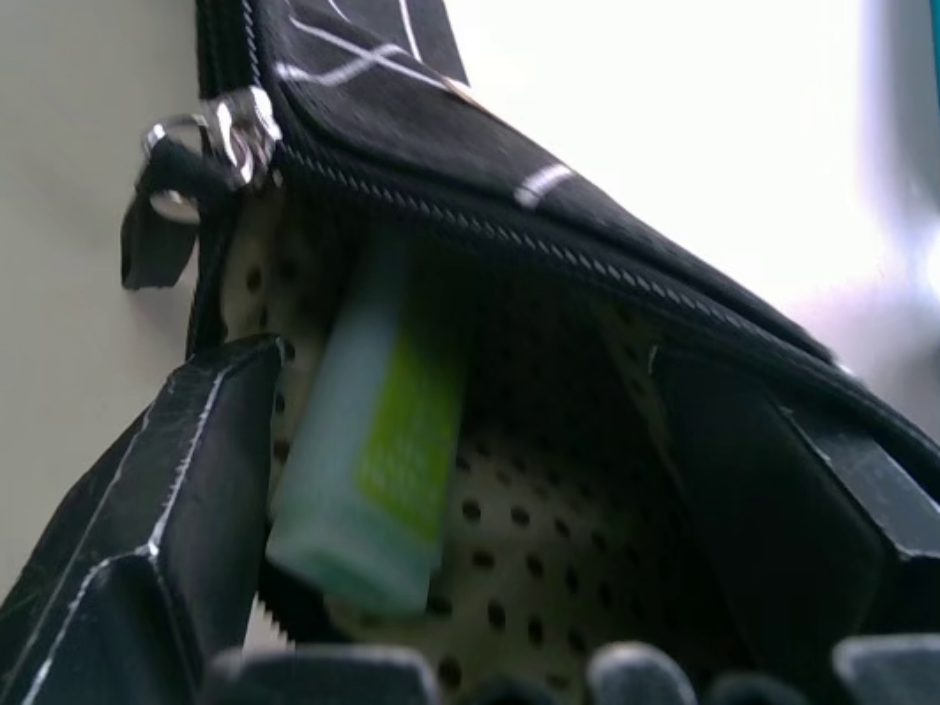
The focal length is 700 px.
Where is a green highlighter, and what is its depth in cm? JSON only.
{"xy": [364, 481], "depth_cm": 8.9}
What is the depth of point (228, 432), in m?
0.077
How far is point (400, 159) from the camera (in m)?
0.078
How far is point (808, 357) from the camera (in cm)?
7.4
